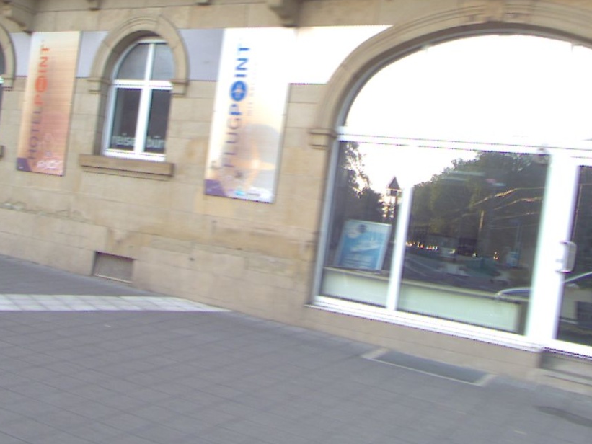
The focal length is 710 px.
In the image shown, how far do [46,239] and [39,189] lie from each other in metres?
0.83

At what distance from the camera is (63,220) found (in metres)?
10.9

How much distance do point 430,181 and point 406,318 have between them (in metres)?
5.94

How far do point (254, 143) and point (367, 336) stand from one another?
2831mm

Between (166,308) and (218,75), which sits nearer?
(166,308)

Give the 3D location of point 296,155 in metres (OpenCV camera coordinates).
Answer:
(-0.01, -0.82, 9.12)

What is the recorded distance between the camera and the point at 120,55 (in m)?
10.9

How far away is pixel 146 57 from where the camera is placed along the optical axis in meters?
10.7

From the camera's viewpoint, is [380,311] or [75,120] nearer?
[380,311]

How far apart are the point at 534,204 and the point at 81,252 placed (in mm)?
7772

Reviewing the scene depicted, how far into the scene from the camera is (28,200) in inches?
447

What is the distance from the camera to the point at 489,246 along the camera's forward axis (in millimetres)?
13479

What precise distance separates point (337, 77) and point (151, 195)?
3.19 meters

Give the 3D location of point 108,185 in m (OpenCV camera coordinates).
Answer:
(-2.84, -0.53, 10.54)

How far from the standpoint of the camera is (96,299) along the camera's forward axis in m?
8.86

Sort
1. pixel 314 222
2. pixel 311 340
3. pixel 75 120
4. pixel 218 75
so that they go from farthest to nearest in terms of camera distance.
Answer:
pixel 75 120 > pixel 218 75 > pixel 314 222 > pixel 311 340

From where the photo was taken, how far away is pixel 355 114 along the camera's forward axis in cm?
902

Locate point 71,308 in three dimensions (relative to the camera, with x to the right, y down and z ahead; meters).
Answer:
(-2.63, 0.97, 8.09)

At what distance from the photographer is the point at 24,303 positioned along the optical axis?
8003mm

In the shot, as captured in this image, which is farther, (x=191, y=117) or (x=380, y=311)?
(x=191, y=117)

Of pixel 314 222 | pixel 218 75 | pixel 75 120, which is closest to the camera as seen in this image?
pixel 314 222

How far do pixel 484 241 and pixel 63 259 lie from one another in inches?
300

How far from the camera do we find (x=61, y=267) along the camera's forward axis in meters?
10.9
